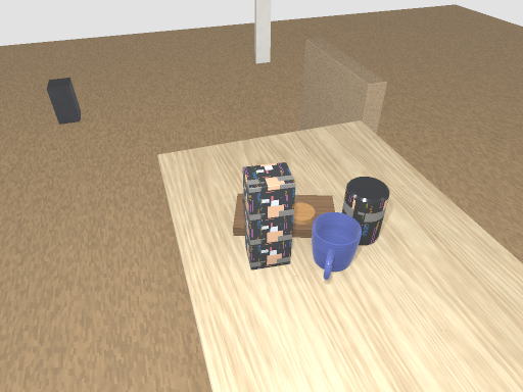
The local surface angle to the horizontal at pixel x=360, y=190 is 1°.
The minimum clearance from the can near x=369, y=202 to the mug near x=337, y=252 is 8 mm.
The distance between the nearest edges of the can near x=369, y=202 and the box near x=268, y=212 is 111 mm.
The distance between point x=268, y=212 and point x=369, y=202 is 178 mm.
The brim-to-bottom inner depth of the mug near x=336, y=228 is 66 mm.
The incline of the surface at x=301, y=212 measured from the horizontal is 0°.
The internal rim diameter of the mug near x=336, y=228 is 76 mm.
